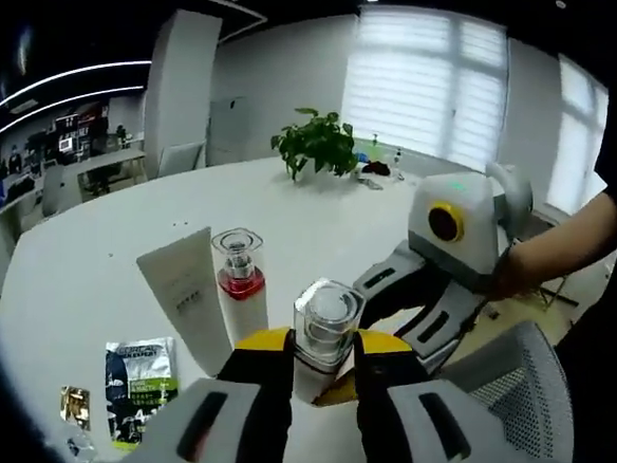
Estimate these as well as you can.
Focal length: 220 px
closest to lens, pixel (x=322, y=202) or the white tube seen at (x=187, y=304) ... The white tube seen at (x=187, y=304)
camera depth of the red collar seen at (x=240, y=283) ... 18.6 cm
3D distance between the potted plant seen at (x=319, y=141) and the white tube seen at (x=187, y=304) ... 81.3 cm
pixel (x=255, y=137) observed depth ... 288.1 cm
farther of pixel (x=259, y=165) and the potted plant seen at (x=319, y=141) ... Pixel (x=259, y=165)
